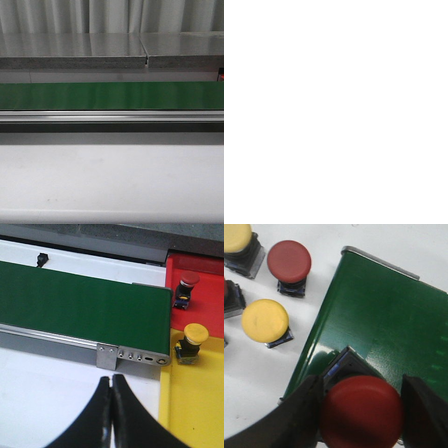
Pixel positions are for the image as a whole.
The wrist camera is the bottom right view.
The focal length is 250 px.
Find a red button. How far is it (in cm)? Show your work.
Location: (361, 420)
Edge pixels: (319, 418), (402, 418)
Size in the image = 402 - 319 = 83 px
True size ≈ 3.7 cm
Depth = focal length * true size / size in the image = 250 * 3.7 / 83 = 11.1 cm
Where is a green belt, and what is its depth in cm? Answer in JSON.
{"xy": [419, 341], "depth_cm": 24.6}
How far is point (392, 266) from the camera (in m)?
0.25
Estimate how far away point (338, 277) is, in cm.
24.1
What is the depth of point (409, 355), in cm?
24.3
